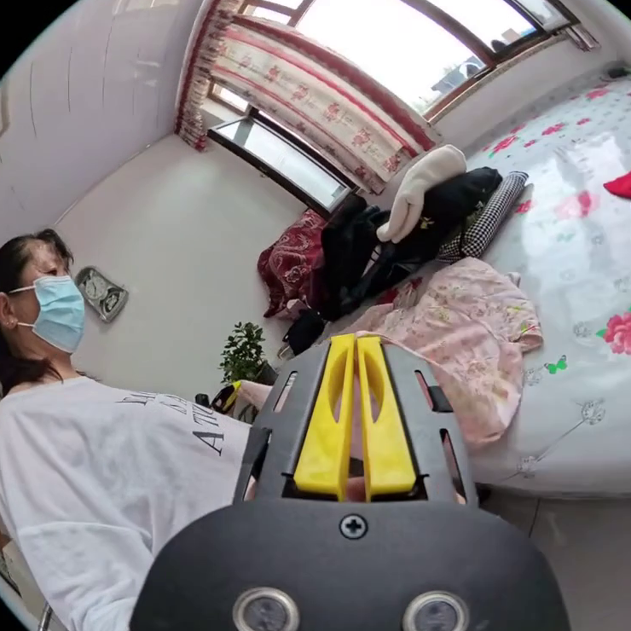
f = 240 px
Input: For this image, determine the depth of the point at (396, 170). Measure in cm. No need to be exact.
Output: 171 cm.
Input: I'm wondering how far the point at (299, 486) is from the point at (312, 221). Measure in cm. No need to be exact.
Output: 220 cm.
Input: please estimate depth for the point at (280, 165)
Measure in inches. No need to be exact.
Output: 86 in.
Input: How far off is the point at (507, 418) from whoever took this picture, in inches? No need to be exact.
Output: 10 in.
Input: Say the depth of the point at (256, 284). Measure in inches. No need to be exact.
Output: 85 in.
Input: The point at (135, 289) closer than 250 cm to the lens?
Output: Yes.
